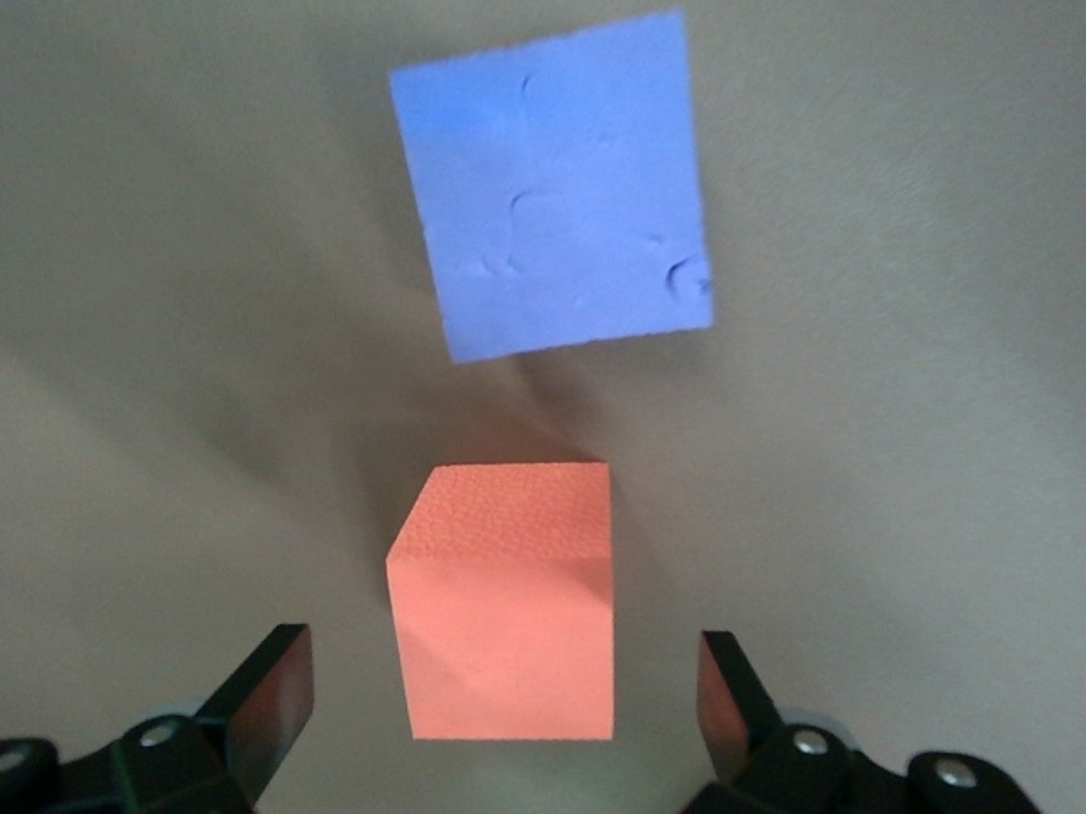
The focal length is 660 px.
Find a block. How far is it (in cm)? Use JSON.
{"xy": [499, 558], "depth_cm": 16.0}
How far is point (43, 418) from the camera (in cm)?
23.0
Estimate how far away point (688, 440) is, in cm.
21.2
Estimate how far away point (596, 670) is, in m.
0.165
